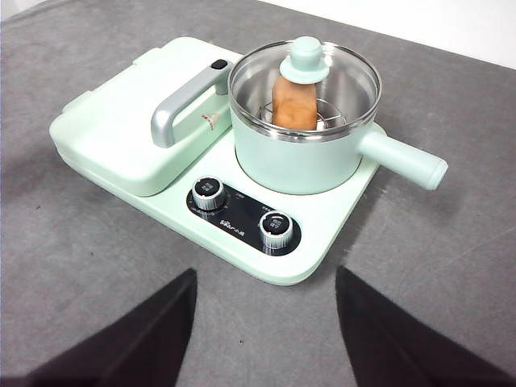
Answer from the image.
Does the lid at column 306, row 76 appear on the left or right relative to the tool tip?

Right.

How far should I advance the hand so its fingertips are level with the orange-brown potato at column 293, row 106? [cm] No need to be exact. Write numbers in words.

Twenty-seven centimetres.

how much do i slide the jaws over and up or down so they're lined up on the orange-brown potato at column 293, row 106
[cm] No need to be exact. Write numbers in words.

Right by three centimetres and up by two centimetres.

Report the lid at column 306, row 76's offset above or below the gripper's aim line in the gripper frame. [cm] No need to be exact. Write numbers in words.

Up by five centimetres.

What's the spacing between the jaw tips and the steamer at column 300, row 157? [cm] No need to be exact. Write numbers in words.

Twenty-four centimetres.

